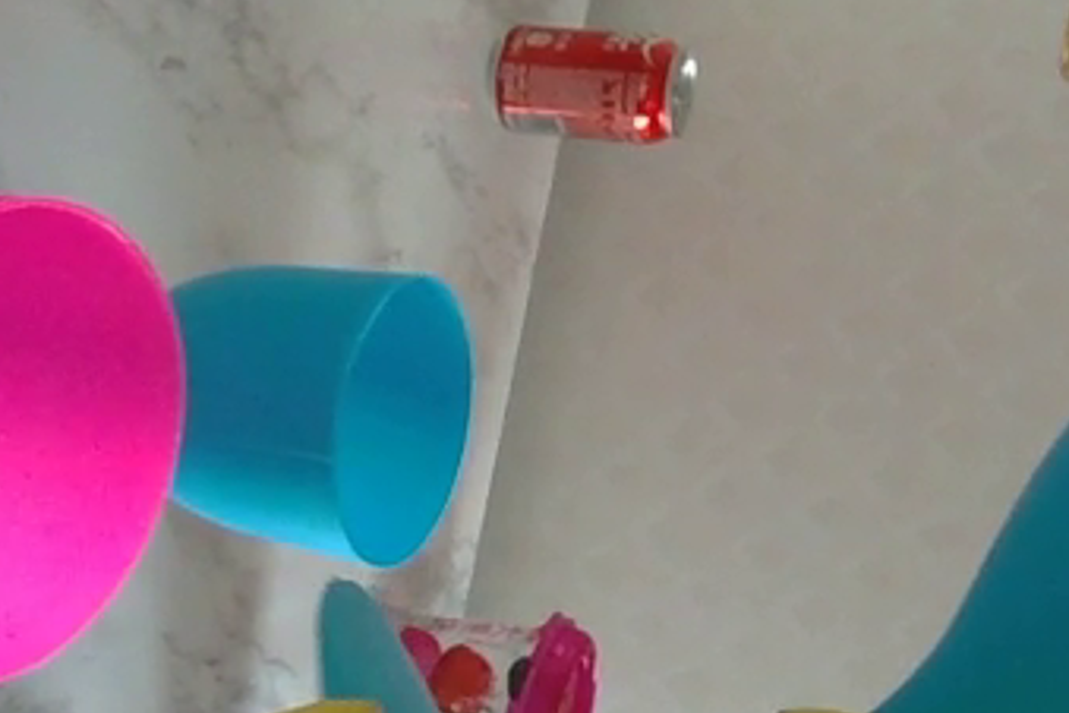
To keep a napkin apart from the blue-lidded cup, which side of the photo, left or right, should it be placed on? -> right
If I push the blue-lidded cup from its left side, will it move away from the centre or toward the centre of the photo? -> toward the centre
